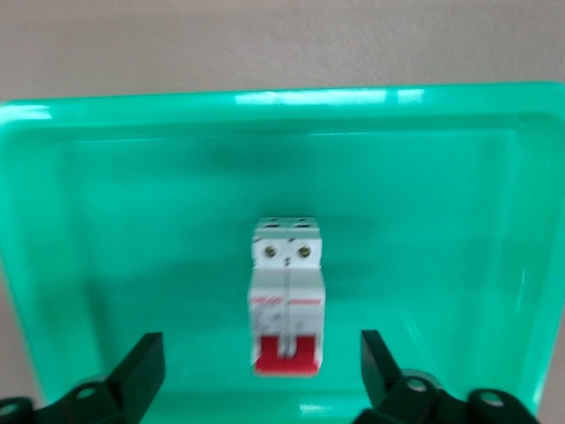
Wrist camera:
Prompt: Compute the depth of the circuit breaker at pixel (x=288, y=305) in camera coordinates. Reply in plain English.
Response: That's 16 cm.

Prompt: Estimate depth: the spot at (x=3, y=215). Reply in plain English.
Response: Roughly 19 cm from the viewpoint.

Prompt: What's the depth to the spot at (x=301, y=77)? Reply in plain English.
Response: Close to 19 cm.

Prompt: Out of the spot at (x=427, y=67) and the spot at (x=188, y=292), which is closer in? Reply in plain English.
Response: I'd say the spot at (x=427, y=67).

